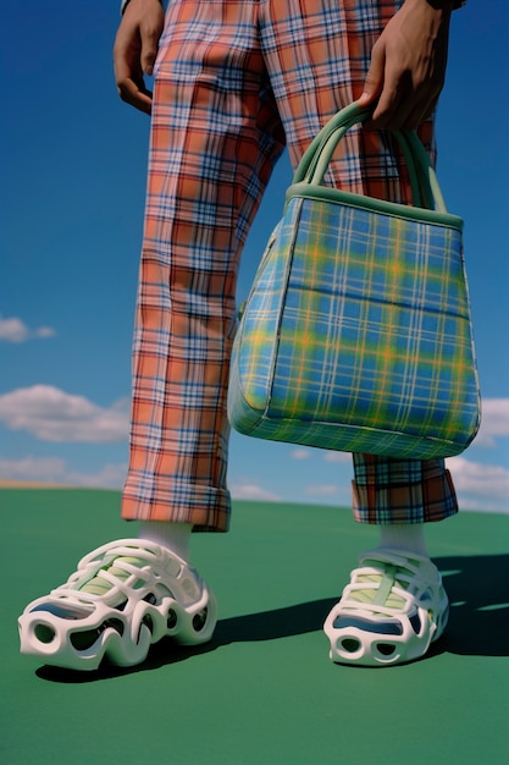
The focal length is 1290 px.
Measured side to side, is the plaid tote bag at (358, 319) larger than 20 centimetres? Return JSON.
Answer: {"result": true}
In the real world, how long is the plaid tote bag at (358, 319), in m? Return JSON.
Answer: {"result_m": 0.495}
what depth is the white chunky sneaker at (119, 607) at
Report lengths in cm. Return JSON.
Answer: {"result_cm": 189.9}
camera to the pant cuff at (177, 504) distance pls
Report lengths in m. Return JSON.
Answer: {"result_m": 2.022}
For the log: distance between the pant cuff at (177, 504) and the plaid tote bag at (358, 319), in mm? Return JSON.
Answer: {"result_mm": 431}
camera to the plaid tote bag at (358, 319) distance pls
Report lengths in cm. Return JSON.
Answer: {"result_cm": 183.5}
